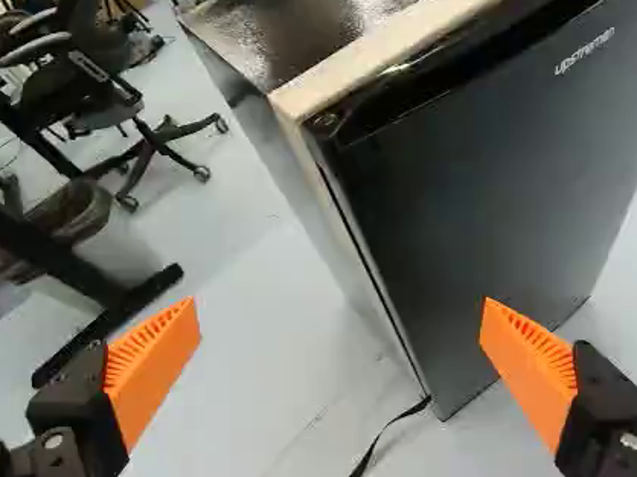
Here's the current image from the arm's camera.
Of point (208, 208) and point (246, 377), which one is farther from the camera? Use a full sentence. In this photo, of point (246, 377) and point (208, 208), the more distant one is point (208, 208).
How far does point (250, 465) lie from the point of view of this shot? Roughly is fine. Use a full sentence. Point (250, 465) is at a depth of 0.9 m.
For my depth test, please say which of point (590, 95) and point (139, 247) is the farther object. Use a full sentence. When point (590, 95) and point (139, 247) are compared by camera distance, the farther is point (139, 247).
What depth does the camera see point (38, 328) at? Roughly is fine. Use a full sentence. The picture puts point (38, 328) at a depth of 1.5 m.
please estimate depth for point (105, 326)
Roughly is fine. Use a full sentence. Along the camera's viewing axis, point (105, 326) is 1.3 m out.
